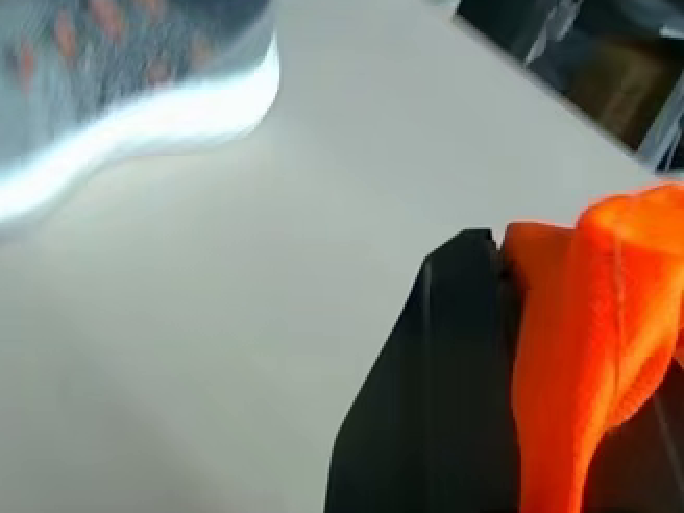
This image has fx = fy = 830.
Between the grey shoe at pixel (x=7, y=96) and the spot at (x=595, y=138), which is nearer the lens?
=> grey shoe at pixel (x=7, y=96)
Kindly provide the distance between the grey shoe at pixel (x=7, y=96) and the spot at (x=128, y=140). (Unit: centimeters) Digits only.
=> 6.6
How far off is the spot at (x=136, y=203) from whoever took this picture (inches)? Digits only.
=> 15.8
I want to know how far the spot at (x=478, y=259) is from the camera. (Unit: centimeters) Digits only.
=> 8.4
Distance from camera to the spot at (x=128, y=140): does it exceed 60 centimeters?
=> No
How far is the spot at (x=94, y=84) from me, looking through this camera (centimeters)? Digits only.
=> 35.7
